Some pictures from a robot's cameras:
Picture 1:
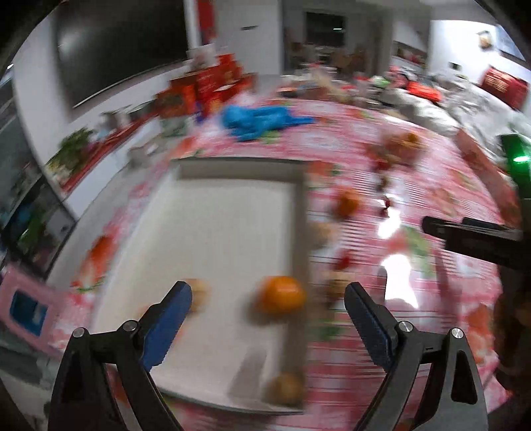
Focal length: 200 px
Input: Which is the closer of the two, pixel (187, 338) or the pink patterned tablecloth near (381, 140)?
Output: Pixel (187, 338).
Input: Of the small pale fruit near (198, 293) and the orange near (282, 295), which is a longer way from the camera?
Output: The small pale fruit.
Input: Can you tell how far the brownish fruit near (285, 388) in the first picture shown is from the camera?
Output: 0.12 metres.
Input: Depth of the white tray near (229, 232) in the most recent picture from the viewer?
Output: 0.24 metres.
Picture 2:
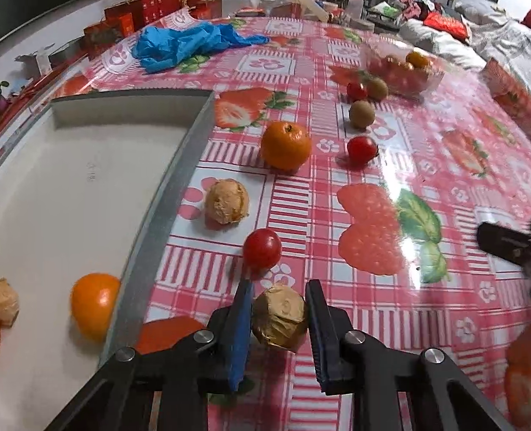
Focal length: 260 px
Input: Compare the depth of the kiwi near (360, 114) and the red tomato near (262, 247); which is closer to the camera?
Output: The red tomato.
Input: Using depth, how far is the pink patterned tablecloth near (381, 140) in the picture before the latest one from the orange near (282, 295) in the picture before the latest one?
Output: 0.38 metres.
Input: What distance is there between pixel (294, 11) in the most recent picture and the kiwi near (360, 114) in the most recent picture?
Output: 0.64 metres.
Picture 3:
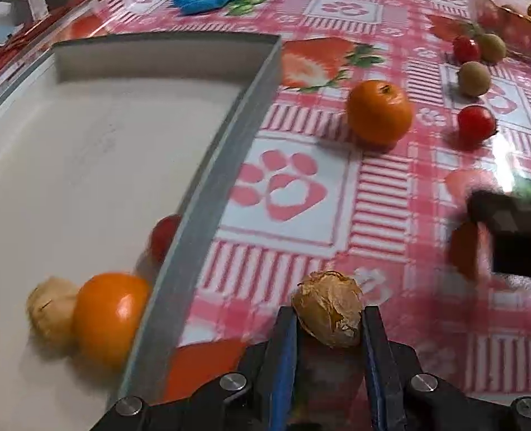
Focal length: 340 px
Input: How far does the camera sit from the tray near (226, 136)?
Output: 0.14 metres.
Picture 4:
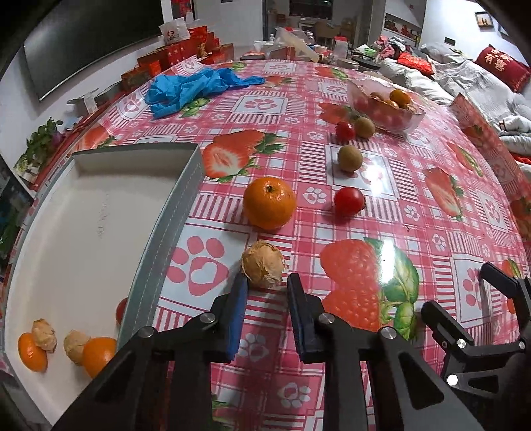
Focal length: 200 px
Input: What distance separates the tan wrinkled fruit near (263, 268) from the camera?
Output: 0.11 metres.
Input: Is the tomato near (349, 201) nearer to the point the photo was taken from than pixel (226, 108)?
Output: Yes.
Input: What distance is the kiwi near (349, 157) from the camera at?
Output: 0.17 metres.
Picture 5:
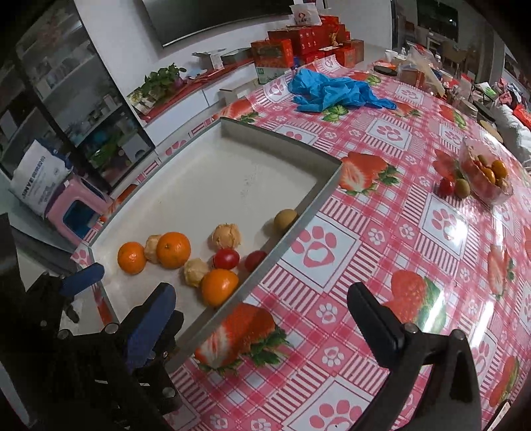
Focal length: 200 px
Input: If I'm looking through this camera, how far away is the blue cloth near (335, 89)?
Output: 0.30 metres.
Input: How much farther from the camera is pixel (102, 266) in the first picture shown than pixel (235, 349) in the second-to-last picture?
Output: 0.12 metres.
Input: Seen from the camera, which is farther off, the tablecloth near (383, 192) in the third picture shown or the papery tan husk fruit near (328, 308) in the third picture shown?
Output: The tablecloth.
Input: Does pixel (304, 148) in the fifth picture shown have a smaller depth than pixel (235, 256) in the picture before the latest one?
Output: No.
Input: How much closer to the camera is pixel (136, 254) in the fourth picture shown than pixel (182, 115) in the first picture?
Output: 1.41 metres.
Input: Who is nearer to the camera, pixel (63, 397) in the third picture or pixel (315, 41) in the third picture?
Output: Pixel (63, 397) in the third picture.
